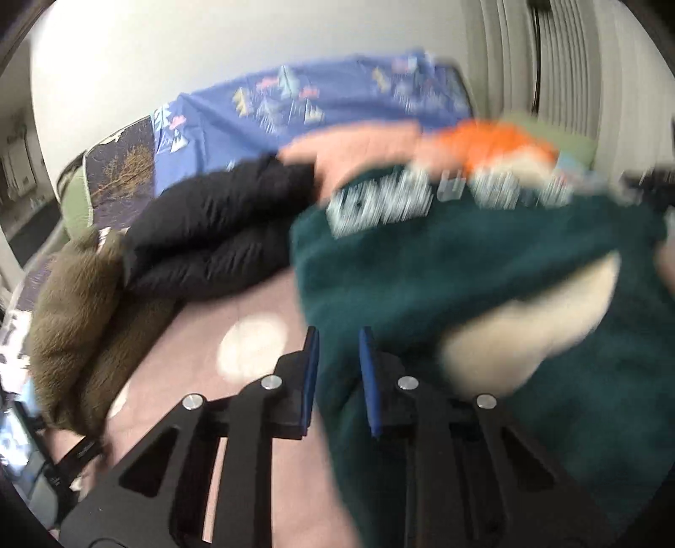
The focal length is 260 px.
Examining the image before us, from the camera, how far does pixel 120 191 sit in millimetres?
818

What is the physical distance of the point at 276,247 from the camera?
26.7 centimetres

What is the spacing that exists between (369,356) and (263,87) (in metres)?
1.120

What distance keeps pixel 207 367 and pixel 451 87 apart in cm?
133.9

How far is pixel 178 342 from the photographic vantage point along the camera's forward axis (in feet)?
0.777

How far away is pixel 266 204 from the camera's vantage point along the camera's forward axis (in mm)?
258

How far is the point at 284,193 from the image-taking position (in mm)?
268

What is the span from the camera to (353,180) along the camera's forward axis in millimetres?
263

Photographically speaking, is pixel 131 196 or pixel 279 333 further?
pixel 131 196

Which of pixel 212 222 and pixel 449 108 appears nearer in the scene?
pixel 212 222

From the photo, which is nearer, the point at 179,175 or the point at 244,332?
the point at 244,332

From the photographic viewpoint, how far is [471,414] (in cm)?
6.3

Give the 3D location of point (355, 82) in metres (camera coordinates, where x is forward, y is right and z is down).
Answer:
(0.868, 0.085, -0.779)

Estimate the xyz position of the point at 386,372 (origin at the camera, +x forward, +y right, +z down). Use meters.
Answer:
(0.087, 0.019, 0.038)

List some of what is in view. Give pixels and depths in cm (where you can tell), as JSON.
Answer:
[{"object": "green sweatshirt", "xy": [484, 261]}, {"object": "bed", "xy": [202, 379], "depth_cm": 20.1}]

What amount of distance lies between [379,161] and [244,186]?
0.551 feet

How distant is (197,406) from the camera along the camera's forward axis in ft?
0.210

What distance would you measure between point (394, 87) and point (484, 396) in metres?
1.174
